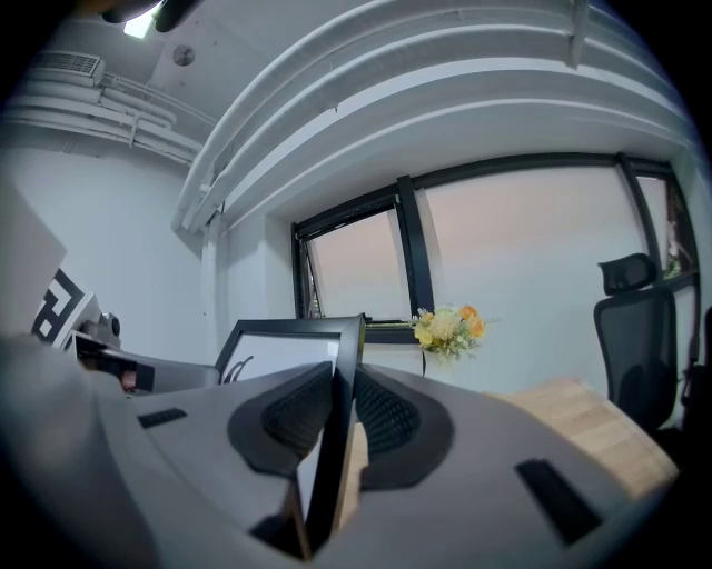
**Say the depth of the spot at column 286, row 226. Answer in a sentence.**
The spot at column 286, row 226 has a depth from the camera of 124.5 cm.

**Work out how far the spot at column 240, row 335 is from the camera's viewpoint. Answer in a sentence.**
The depth of the spot at column 240, row 335 is 15.1 cm.

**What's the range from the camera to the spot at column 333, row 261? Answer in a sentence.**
The camera sees the spot at column 333, row 261 at a depth of 127.3 cm.

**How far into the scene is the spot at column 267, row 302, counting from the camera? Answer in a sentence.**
Measured from the camera, the spot at column 267, row 302 is 103.5 cm away.

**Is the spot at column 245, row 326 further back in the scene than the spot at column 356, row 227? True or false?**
False

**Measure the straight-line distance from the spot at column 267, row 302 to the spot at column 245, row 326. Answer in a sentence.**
In the real scene, the spot at column 267, row 302 and the spot at column 245, row 326 are separated by 98.6 cm, point to point.

